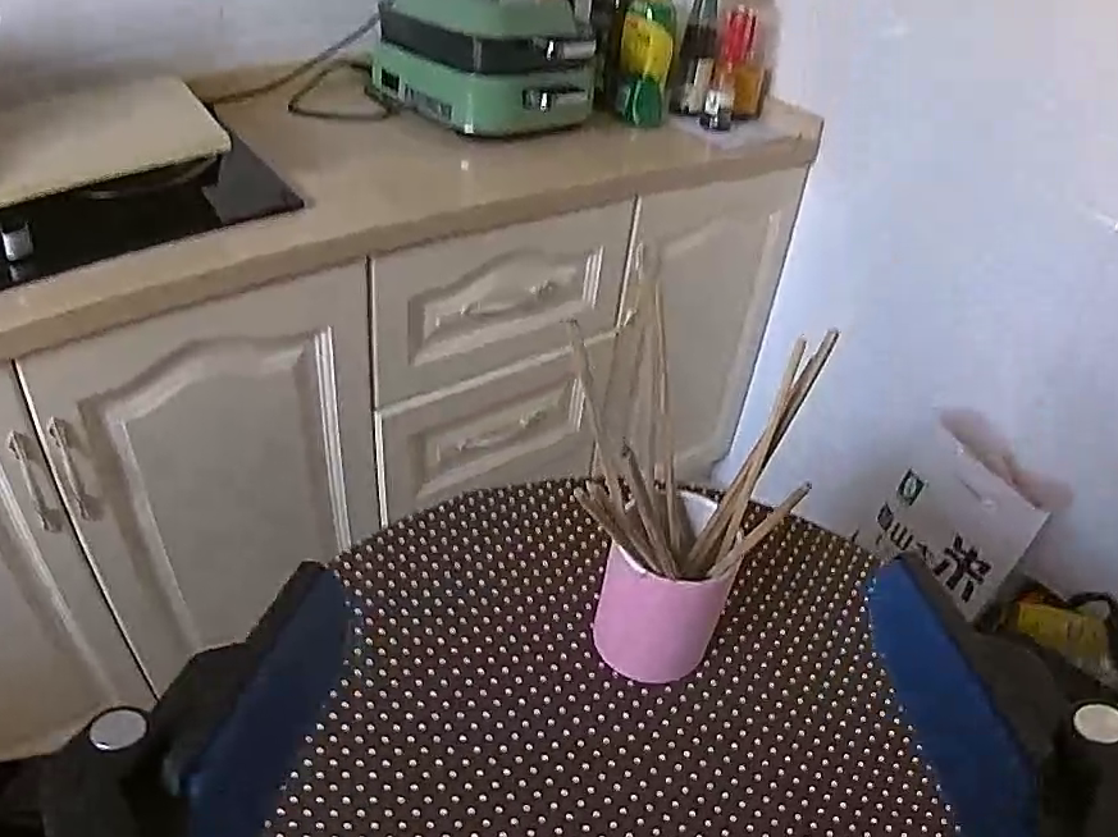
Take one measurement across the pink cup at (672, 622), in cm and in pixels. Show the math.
Physical span: about 7.5 cm
Opposite edges: (598, 606), (713, 631)
Span in the image = sqrt((713 - 598)^2 + (631 - 606)^2) = 118 px
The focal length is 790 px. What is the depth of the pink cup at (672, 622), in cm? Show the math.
Depth = focal length * physical span / span in the image = 790 * 7.5 / 118 = 50.2 cm
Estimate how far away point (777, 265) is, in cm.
140.4
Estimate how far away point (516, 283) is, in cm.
100.1
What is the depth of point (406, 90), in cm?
107.8
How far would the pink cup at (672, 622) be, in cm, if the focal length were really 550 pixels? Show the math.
Depth = focal length * physical span / span in the image = 550 * 7.5 / 118 = 35.0 cm
